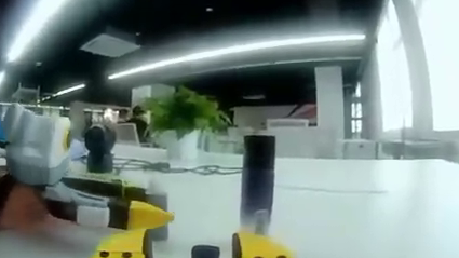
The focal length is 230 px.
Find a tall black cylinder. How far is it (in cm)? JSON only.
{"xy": [259, 146], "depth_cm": 21.7}
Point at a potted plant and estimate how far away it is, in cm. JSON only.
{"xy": [183, 113], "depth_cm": 91.6}
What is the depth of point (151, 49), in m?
4.124
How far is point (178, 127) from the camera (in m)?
0.930
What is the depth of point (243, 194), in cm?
22.7
